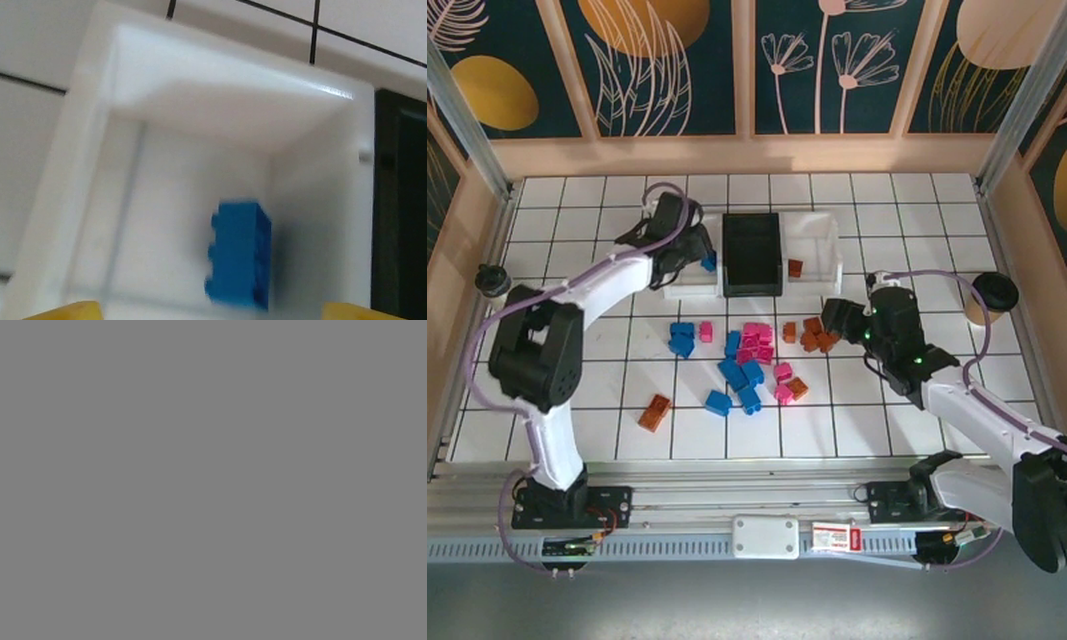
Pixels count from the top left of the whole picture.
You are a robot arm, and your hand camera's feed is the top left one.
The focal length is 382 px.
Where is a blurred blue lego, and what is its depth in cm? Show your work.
Location: (240, 255)
Opposite edges: (235, 306), (243, 201)
Size in pixels = √((243 - 235)² + (306 - 201)²) = 105 px
Actual size ≈ 4.8 cm
Depth = focal length · actual size / size in pixels = 382 · 4.8 / 105 = 17.5 cm
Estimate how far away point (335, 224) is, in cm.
15.8
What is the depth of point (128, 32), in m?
0.139
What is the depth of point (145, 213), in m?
0.201
